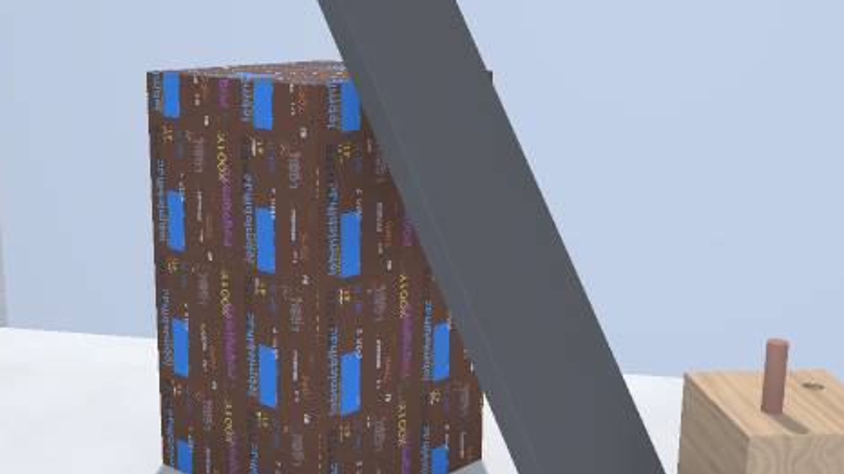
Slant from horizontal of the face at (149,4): 90 deg
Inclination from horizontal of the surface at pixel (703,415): 90 deg
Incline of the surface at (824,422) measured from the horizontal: 0 deg
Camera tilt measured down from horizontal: 12 deg
